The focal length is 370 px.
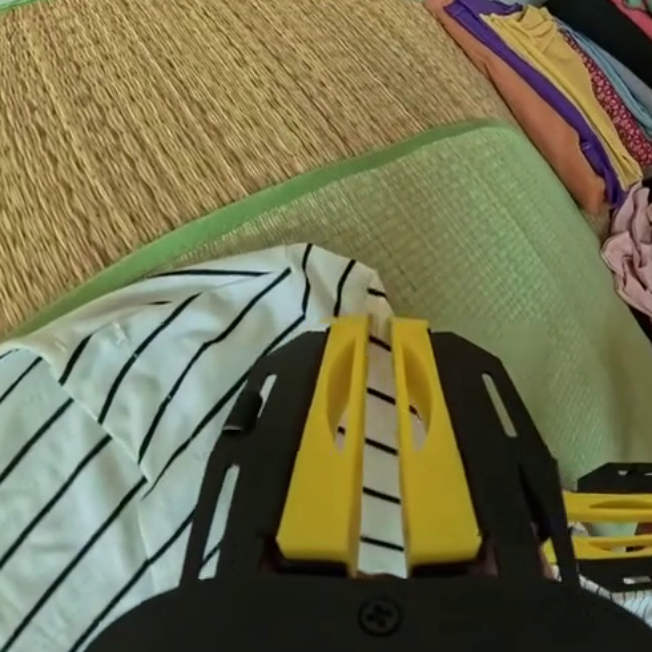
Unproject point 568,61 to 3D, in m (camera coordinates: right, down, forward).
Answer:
(0.505, -0.593, 0.588)

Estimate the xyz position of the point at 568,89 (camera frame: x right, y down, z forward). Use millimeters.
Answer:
(370, -385, 445)

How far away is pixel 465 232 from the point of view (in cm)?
35.4

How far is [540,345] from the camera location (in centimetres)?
35.3

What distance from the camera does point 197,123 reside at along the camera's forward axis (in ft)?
0.878

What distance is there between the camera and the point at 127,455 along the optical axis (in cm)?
18.5

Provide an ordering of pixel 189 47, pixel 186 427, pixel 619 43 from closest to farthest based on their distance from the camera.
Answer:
pixel 186 427 < pixel 189 47 < pixel 619 43

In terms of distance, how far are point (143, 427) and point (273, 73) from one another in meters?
0.324

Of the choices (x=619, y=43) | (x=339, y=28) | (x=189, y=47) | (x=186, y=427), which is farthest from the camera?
(x=619, y=43)

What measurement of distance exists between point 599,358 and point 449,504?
1.547 feet

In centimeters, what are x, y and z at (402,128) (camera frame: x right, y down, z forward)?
(7.7, -21.6, 37.1)

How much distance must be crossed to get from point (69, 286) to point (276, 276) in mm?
131

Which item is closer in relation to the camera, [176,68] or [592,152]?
[176,68]

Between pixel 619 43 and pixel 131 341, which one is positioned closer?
pixel 131 341

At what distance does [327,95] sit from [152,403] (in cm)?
32.3

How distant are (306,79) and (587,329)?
44.5 centimetres

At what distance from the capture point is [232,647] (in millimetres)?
43

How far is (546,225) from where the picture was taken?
0.436 m

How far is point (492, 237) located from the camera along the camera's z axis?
370mm

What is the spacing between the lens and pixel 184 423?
200mm

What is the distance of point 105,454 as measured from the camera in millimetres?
181

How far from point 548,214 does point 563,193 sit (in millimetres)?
104
